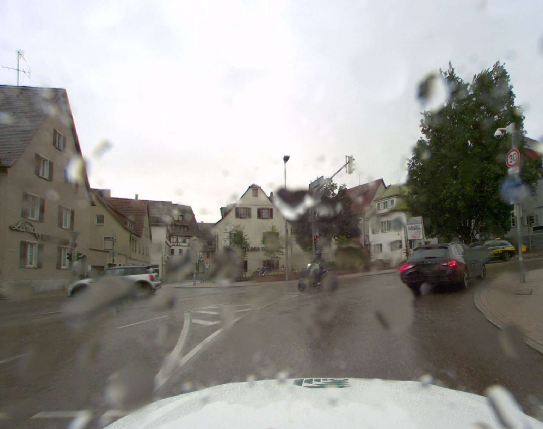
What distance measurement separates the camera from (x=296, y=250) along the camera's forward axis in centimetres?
4079

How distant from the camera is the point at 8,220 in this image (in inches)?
927

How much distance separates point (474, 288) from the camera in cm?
937

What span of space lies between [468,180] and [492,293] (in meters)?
23.0

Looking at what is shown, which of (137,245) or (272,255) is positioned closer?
(272,255)

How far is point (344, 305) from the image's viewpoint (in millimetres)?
8609

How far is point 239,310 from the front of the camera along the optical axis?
9140 mm

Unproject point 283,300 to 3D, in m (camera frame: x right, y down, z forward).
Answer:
(0.45, 2.67, 10.56)

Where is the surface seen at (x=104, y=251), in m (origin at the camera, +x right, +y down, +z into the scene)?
(-16.59, 3.92, 37.18)

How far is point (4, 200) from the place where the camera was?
23.4m

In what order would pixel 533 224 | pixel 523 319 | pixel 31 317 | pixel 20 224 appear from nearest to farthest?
pixel 523 319, pixel 31 317, pixel 20 224, pixel 533 224

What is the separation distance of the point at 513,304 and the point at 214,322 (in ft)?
21.6

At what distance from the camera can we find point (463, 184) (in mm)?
27536

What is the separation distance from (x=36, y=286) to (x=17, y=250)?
10.2 ft

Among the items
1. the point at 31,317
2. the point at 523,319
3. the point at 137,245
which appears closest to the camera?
the point at 523,319

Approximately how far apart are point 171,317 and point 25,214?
21243 mm

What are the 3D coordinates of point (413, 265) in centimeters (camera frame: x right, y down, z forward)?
(422, 148, 952)

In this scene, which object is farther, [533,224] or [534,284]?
[533,224]

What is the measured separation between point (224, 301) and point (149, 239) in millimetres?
50421

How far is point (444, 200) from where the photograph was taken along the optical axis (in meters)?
30.5

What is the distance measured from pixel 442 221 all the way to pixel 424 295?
23180 millimetres

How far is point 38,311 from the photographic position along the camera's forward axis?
39.3 feet
